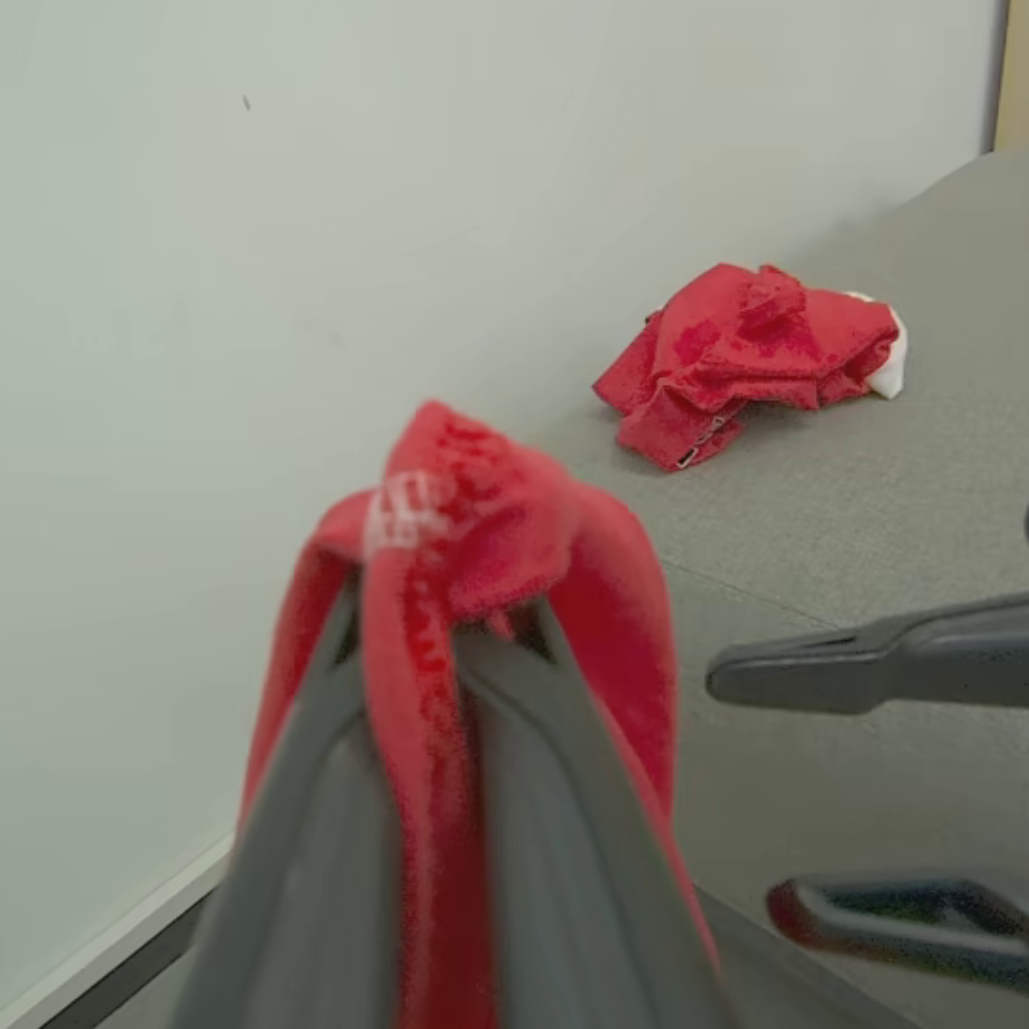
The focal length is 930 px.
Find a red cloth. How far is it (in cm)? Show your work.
Position in the image: (758, 336)
Edges: (611, 404), (863, 298)
Span in the image = sqrt((863 - 611)**2 + (404 - 298)**2) = 273 px
Physical span ~ 18.2 cm
Depth = focal length * physical span / span in the image = 930 * 18.2 / 273 = 62.0 cm
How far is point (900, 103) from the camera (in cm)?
132.2
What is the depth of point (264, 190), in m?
0.64
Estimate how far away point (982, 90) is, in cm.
152.9
